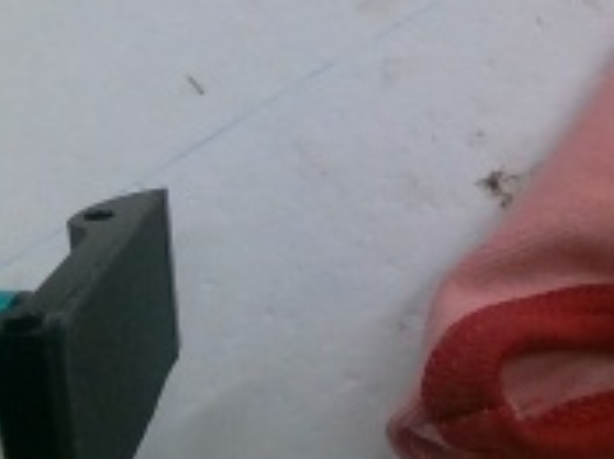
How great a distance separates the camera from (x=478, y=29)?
5.91 inches

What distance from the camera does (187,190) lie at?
0.430 feet

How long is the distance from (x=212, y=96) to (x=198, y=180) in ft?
0.06

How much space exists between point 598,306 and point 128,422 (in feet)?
0.19

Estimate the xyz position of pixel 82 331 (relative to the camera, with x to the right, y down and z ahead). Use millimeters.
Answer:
(-21, 9, 72)

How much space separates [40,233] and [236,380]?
0.04 m

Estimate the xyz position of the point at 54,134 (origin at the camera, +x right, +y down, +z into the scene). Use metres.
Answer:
(-0.045, -0.017, 0.138)

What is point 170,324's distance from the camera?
0.11m

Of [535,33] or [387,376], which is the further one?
[535,33]

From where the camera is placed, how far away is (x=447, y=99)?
0.14 meters

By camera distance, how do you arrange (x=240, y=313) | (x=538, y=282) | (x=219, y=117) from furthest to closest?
(x=219, y=117), (x=240, y=313), (x=538, y=282)

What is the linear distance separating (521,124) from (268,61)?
49mm

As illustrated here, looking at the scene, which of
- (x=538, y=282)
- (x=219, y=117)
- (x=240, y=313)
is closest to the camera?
(x=538, y=282)

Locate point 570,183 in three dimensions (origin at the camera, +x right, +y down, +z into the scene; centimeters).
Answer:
(3.7, -0.6, 10.5)

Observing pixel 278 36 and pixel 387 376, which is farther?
pixel 278 36

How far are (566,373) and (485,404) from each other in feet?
0.04

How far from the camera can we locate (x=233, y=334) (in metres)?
0.12

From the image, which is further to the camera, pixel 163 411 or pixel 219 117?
pixel 219 117

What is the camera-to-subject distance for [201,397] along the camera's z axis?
11.1cm

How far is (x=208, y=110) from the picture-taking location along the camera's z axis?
0.461ft

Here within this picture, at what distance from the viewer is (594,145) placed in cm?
11.0

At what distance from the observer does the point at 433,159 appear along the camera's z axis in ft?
0.44

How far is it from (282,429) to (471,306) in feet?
0.11
